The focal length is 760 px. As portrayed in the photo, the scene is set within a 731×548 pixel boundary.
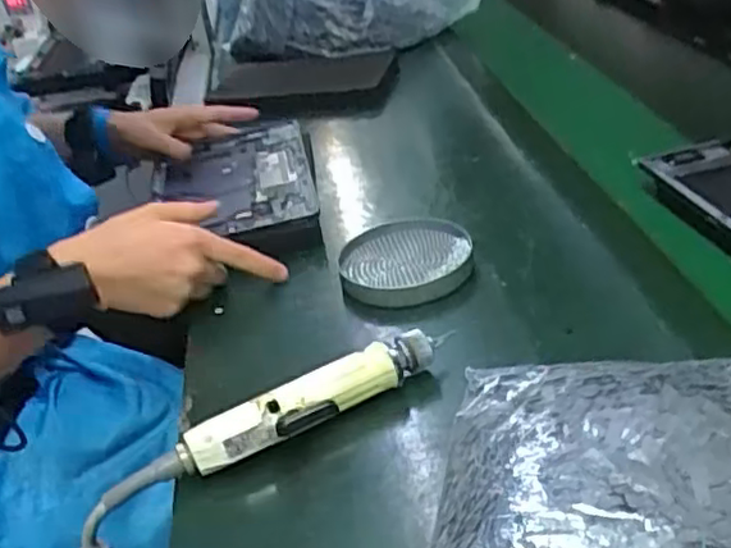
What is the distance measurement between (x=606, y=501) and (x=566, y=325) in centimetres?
20.8

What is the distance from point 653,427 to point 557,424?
0.054m

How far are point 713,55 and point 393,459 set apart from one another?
2.956ft

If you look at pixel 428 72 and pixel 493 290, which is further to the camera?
pixel 428 72

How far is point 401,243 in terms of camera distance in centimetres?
69.8

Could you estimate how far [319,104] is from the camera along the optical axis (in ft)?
3.476

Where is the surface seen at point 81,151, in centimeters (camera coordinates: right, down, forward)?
(-31.5, -13.3, 89.9)

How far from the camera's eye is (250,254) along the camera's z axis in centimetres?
66.4

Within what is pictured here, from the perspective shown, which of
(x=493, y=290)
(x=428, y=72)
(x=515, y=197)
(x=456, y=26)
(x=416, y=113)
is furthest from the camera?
(x=456, y=26)

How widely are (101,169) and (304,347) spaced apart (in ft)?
1.394

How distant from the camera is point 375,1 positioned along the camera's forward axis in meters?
1.185

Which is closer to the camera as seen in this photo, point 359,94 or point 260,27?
point 359,94

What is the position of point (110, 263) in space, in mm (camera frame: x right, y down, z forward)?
(-192, -6, 600)

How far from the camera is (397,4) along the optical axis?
121.6 cm

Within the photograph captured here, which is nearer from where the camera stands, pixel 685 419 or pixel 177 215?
pixel 685 419

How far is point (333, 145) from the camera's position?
37.15 inches

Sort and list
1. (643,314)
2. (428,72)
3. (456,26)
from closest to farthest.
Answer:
(643,314) < (428,72) < (456,26)

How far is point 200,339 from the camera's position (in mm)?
653

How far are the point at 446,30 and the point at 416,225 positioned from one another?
2.200 feet

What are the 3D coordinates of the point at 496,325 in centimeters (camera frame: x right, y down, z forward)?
(10.0, 4.0, 57.5)

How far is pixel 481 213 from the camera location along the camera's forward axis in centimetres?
74.6

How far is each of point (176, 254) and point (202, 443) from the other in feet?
0.656

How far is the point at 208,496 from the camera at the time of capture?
480 millimetres
